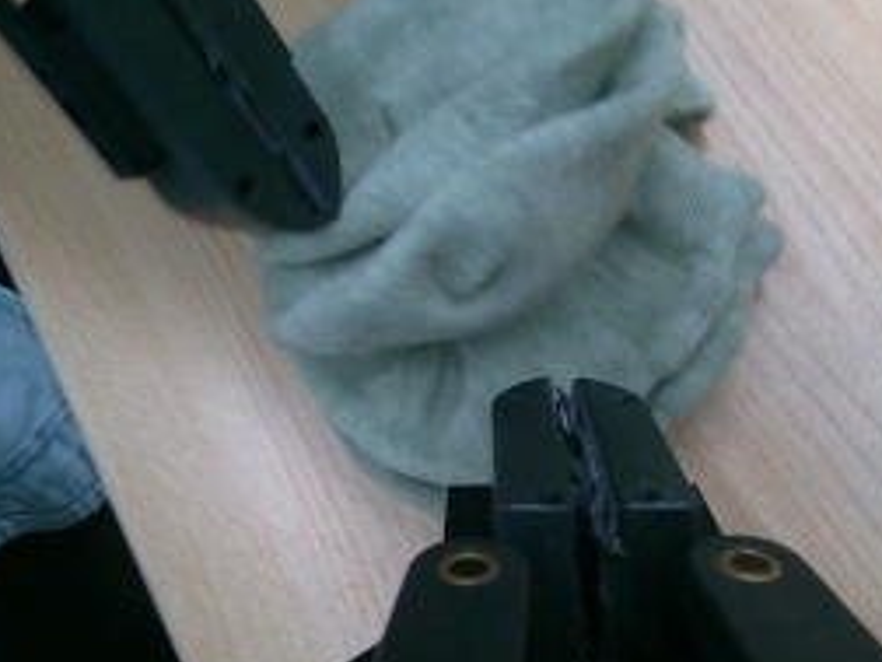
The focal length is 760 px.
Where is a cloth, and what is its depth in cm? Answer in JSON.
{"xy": [544, 246], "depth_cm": 10.7}
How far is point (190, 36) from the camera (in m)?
0.099
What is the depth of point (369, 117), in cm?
13.0
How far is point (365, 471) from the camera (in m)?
0.133
